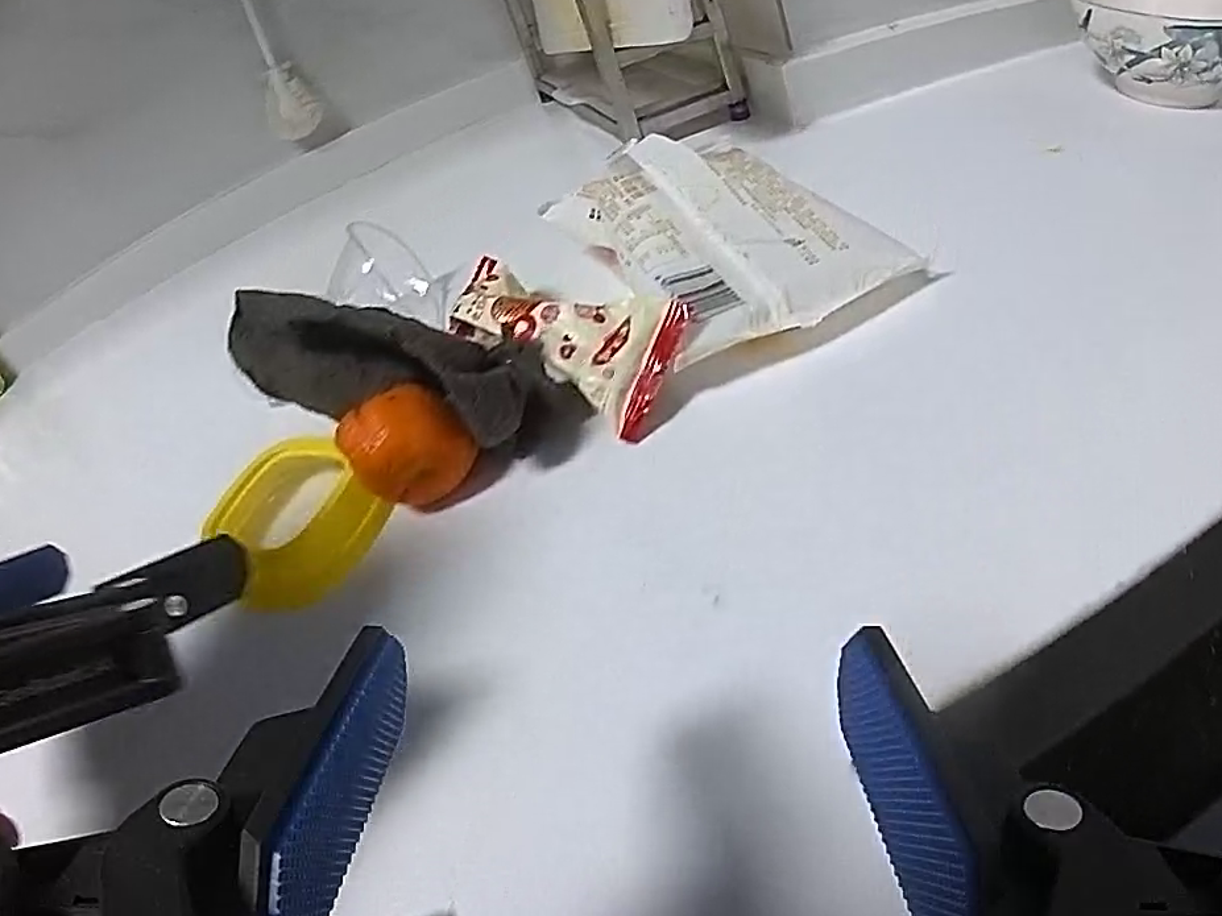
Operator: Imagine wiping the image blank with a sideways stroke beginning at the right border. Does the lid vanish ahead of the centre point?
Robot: No
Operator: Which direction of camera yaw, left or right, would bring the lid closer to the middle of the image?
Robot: Left
